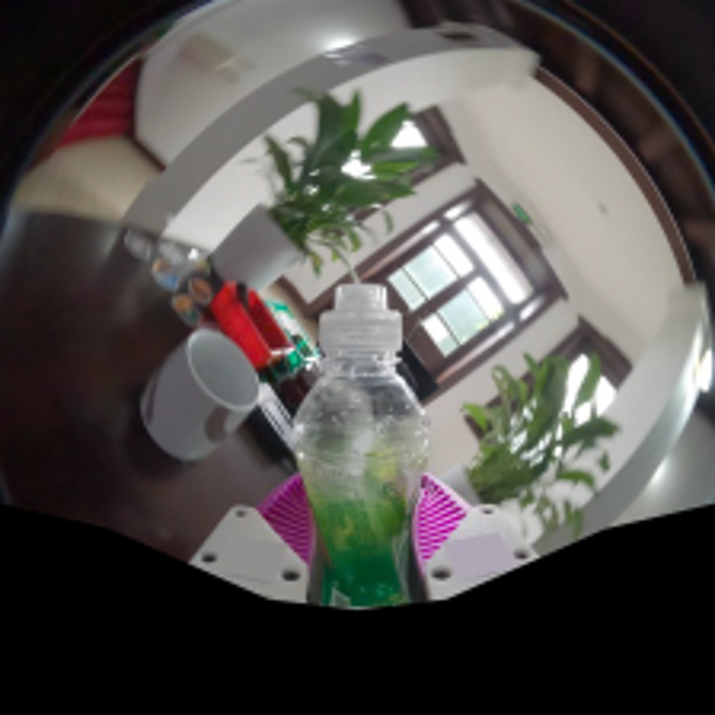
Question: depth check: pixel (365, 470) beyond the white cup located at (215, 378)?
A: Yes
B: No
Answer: B

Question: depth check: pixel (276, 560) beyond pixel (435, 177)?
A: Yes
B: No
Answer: B

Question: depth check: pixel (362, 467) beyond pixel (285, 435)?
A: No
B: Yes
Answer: A

